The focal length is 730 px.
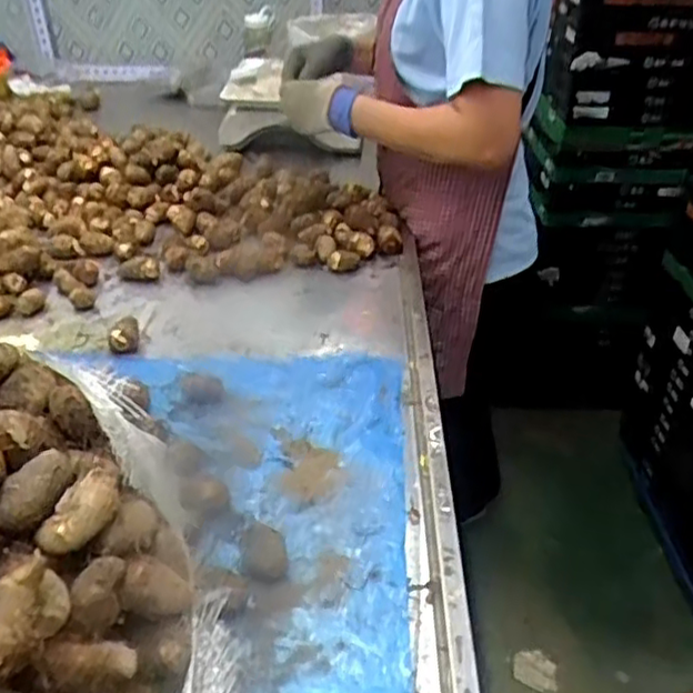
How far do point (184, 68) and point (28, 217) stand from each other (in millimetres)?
837

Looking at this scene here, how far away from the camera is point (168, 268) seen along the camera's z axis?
3.616 feet

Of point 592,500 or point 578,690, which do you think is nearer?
point 578,690

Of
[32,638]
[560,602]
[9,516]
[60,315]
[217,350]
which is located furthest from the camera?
[560,602]

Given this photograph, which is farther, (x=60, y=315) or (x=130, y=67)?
(x=130, y=67)

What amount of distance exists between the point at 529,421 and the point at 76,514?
155.1cm

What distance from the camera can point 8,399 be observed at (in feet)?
1.74

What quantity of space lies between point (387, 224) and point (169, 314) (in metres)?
0.36

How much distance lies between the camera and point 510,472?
69.01 inches

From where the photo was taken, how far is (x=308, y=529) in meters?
0.70

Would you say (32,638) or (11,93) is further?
(11,93)

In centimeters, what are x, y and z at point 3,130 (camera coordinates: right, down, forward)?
(-63.1, -39.8, 135.2)

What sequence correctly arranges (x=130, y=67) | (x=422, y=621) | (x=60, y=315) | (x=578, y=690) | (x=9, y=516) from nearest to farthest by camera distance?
(x=9, y=516) < (x=422, y=621) < (x=60, y=315) < (x=578, y=690) < (x=130, y=67)

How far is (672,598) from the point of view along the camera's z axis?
62.62 inches

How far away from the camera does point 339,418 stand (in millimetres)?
840

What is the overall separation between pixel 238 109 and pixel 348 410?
0.80 m

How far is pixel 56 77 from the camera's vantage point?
1822mm

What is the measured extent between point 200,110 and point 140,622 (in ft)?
4.45

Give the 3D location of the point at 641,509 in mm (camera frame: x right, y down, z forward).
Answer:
(683, 377, 1702)

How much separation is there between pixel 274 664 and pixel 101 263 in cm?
71.0

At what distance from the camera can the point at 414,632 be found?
24.48 inches

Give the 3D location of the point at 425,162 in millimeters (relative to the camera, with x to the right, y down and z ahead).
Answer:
(111, -256, 1023)

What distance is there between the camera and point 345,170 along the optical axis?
1.36 metres
